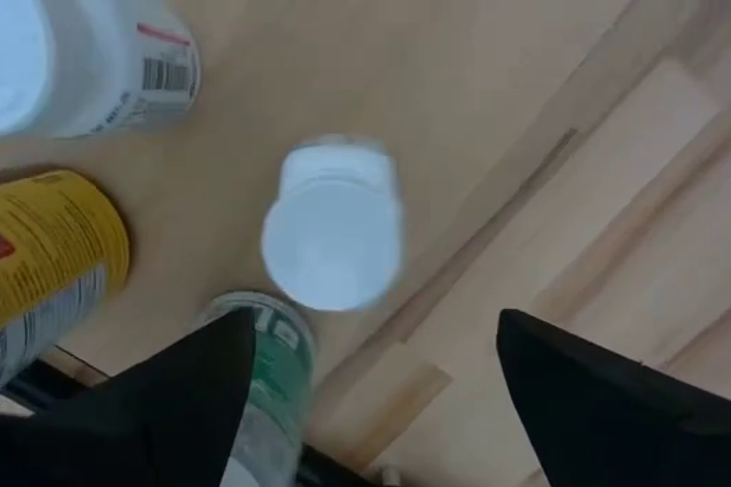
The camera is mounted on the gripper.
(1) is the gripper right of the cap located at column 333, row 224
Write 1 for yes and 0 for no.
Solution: 1
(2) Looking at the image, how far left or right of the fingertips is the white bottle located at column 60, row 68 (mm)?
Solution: left by 80
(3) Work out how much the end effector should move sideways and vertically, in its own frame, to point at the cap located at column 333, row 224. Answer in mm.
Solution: left by 13, then up by 20
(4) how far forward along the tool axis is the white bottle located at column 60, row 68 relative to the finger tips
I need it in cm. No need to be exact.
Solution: 2
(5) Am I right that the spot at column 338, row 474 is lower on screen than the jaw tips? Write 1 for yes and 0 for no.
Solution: 1
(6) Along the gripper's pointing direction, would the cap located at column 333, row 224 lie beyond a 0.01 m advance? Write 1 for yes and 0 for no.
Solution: 1
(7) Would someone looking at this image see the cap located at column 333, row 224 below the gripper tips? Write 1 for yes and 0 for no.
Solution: 0
